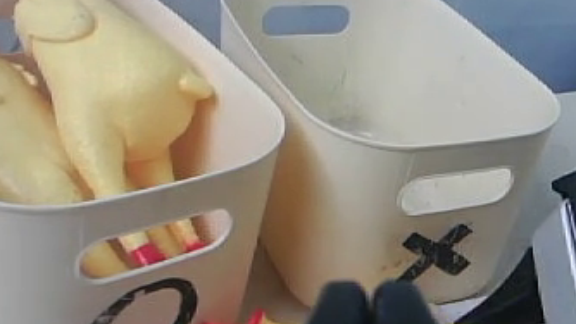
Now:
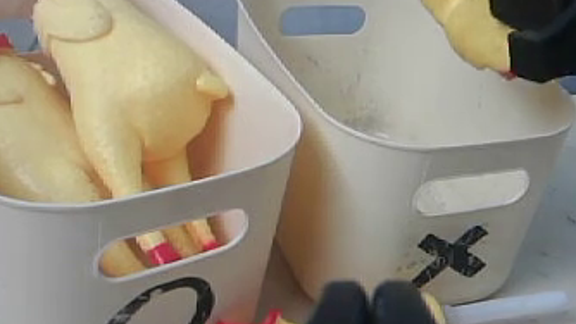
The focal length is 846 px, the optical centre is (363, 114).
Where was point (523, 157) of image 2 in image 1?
[506, 155]
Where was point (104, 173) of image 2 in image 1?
[86, 173]
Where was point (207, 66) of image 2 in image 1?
[190, 66]
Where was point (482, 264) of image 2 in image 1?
[466, 262]
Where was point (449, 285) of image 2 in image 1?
[434, 283]
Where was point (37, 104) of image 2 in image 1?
[18, 105]
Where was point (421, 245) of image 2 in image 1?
[406, 244]
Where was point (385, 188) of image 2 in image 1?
[369, 187]
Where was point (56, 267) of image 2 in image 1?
[37, 269]
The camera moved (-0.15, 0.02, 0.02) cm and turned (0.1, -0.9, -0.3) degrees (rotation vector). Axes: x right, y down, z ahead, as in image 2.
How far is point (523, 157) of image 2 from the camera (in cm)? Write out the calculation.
Match in image 1: (506, 155)
Lens distortion: small
With the camera's turn undone = (506, 155) rotated by (-0.1, 0.9, 0.3) degrees = (519, 157)
Shift in x = 519 - 523 = -4 px, too small to triangulate
Estimated depth ≈ 50.1 cm
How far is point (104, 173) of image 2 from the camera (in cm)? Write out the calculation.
Match in image 1: (86, 173)
Lens distortion: small
With the camera's turn undone = (86, 173) rotated by (-0.1, 0.9, 0.3) degrees = (100, 173)
Shift in x = 100 - 104 = -4 px, too small to triangulate
Estimated depth ≈ 47.7 cm
